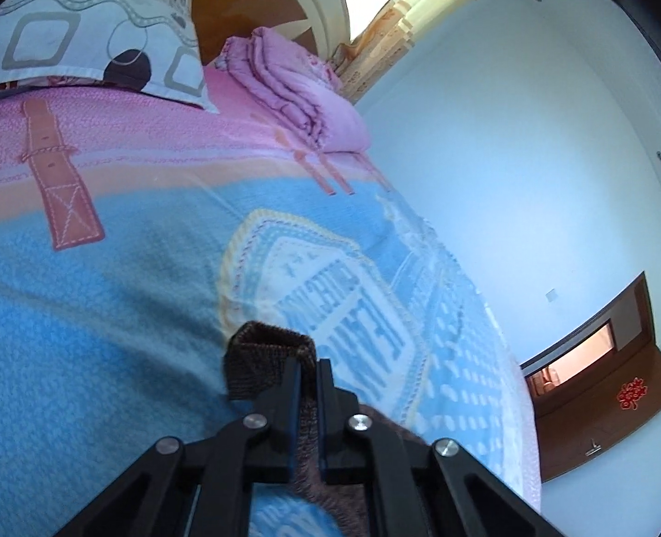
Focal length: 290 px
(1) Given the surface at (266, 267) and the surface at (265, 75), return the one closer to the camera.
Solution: Pretty sure it's the surface at (266, 267).
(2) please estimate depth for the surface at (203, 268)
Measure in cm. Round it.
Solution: Looks like 22 centimeters.
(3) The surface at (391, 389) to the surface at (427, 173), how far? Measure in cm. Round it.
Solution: Roughly 197 centimeters.
